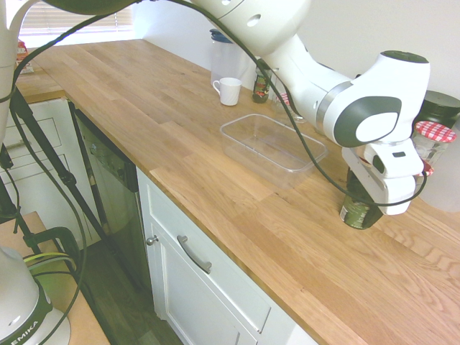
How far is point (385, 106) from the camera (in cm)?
39.4
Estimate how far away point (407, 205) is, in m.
0.48
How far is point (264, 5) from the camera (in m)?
0.26
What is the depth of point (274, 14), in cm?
26.8
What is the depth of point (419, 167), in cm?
45.2
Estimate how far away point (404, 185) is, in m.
0.46
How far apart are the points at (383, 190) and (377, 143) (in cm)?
8.6
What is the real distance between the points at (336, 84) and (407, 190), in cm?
21.2
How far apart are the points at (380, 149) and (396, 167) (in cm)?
3.9
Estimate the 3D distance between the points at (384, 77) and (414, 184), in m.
0.19
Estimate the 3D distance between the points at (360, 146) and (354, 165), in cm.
18.0
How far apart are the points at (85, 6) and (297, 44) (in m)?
0.32
